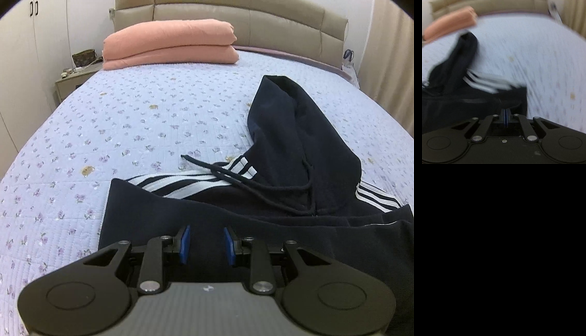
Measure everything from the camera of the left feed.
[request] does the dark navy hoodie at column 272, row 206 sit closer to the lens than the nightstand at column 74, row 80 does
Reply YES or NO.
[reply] YES
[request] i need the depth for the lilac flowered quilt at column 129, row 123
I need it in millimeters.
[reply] 348 mm
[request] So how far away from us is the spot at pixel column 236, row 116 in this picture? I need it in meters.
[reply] 0.390 m
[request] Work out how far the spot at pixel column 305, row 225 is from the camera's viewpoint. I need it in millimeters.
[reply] 190 mm
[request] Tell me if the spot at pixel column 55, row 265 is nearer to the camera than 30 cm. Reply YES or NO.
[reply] YES
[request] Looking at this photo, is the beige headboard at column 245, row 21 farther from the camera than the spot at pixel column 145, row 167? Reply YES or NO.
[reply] YES
